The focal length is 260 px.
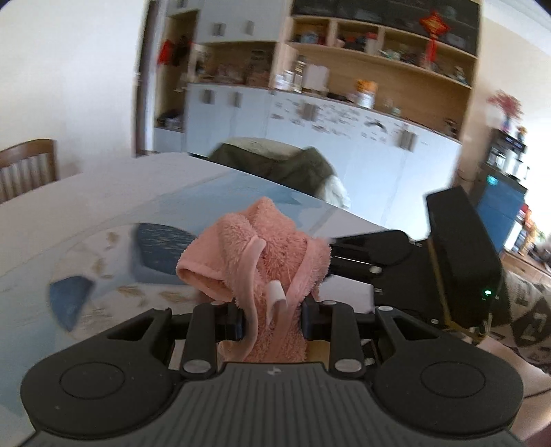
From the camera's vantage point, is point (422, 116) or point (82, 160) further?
point (422, 116)

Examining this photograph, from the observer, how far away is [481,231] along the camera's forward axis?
0.427 ft

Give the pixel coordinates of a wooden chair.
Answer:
[28,169]

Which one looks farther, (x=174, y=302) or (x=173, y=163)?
(x=173, y=163)

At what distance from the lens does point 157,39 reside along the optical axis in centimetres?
192.8

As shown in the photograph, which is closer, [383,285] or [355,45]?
[383,285]

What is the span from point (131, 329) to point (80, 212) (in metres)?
0.449

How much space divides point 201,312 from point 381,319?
6.8 centimetres

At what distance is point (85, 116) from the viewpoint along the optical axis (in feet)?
2.994

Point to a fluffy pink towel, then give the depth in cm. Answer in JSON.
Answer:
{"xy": [265, 261], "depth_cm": 13.2}

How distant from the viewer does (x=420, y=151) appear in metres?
1.586

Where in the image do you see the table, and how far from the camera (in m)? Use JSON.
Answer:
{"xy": [103, 206], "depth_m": 0.421}

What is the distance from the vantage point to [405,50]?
144.5 cm

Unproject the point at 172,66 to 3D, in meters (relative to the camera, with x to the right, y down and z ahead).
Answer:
(-1.107, -1.836, 2.286)

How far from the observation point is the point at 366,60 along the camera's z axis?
162.9 cm

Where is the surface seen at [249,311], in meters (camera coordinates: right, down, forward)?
(-0.010, 0.035, 0.111)

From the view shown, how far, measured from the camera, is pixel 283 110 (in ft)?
6.260

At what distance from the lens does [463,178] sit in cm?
166.4

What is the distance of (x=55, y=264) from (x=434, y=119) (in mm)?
2283

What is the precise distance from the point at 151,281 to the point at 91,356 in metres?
0.261

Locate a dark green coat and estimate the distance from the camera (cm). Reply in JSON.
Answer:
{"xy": [276, 165], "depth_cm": 79.1}
